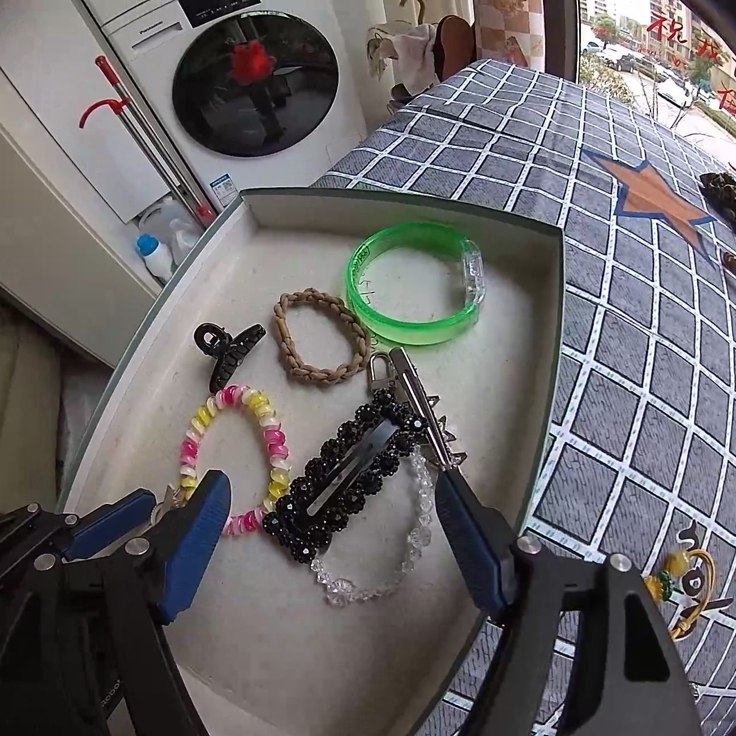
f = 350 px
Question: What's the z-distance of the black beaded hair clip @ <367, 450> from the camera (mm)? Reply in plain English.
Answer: The camera is separated from the black beaded hair clip @ <367, 450> by 139 mm.

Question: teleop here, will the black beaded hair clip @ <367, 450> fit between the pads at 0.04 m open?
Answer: Yes

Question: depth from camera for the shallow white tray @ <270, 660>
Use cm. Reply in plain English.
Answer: The camera is separated from the shallow white tray @ <270, 660> by 12 cm.

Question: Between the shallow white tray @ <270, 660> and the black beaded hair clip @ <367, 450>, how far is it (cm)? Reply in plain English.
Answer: The estimated distance from the shallow white tray @ <270, 660> to the black beaded hair clip @ <367, 450> is 11 cm.

